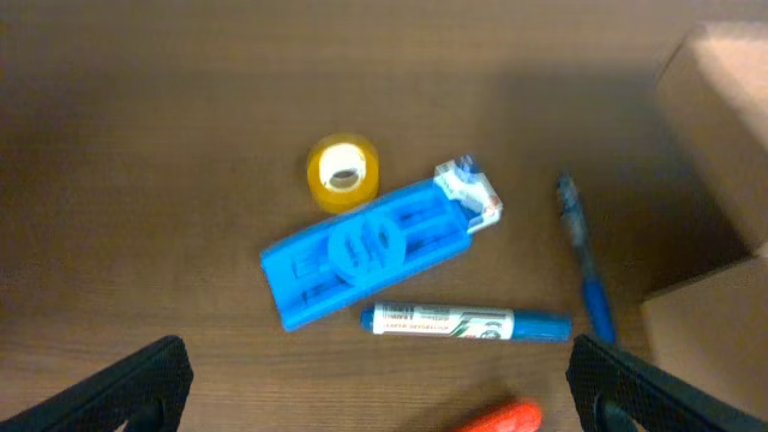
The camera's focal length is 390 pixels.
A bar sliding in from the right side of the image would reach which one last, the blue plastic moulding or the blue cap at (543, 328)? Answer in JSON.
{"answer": "the blue plastic moulding"}
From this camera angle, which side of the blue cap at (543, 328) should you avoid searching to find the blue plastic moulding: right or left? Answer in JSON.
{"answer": "right"}
